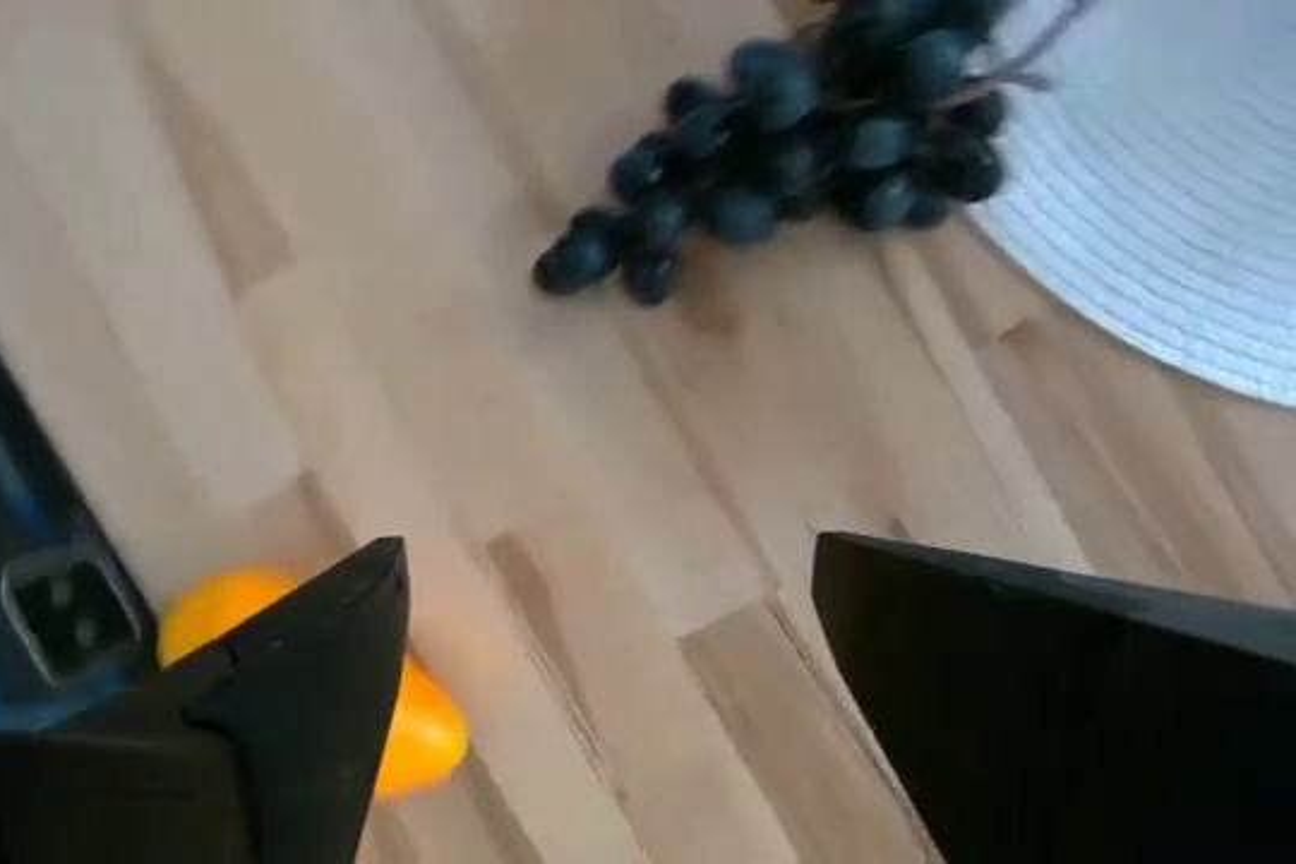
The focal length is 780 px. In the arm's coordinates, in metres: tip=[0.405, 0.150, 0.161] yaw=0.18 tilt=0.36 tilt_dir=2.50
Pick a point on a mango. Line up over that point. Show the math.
Mango: at (421, 730)
Going straight down, the gripper lands at: (689, 440)
Offset right in the image ≈ -0.083 m
Offset up in the image ≈ -0.094 m
Image right, in the arm's axes = (cos(yaw), sin(yaw)) = (cos(0.18), sin(0.18)) = (0.984, 0.179)
Image up, in the arm's axes = (-sin(yaw), cos(yaw)) = (-0.179, 0.984)
Move = offset right × image right + offset up × image up = -0.083 × (0.984, 0.179) + (-0.094) × (-0.179, 0.984) = (-0.065, -0.107) m
Target = tip + move = (0.405, 0.150) + (-0.065, -0.107) = (0.340, 0.043) m
Length of the move = √((-0.065)² + (-0.107)²) = 0.125 m
Lined up before moving (within 0.02 m)? 0.125 ≥ 0.02, so no
